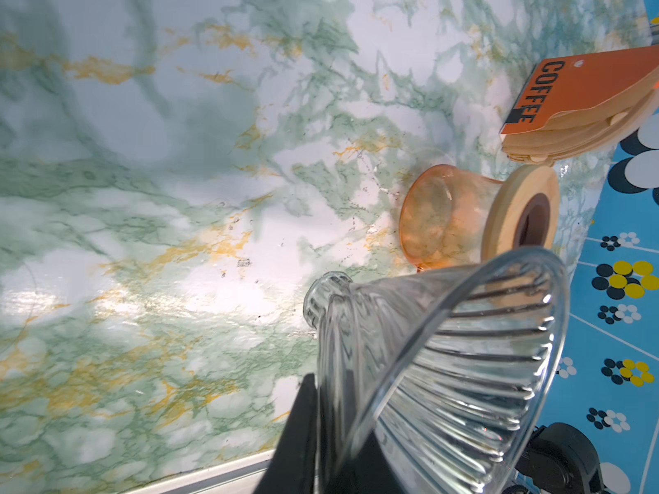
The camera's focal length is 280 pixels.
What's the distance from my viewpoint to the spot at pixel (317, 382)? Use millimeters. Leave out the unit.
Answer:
87
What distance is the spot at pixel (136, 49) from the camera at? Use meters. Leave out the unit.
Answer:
0.137
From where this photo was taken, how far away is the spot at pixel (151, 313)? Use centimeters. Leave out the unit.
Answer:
17.5
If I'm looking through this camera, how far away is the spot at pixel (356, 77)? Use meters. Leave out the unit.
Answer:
0.211
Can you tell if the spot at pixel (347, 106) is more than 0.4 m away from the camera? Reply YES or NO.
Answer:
NO
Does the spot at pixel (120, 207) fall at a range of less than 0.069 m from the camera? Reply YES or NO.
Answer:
NO
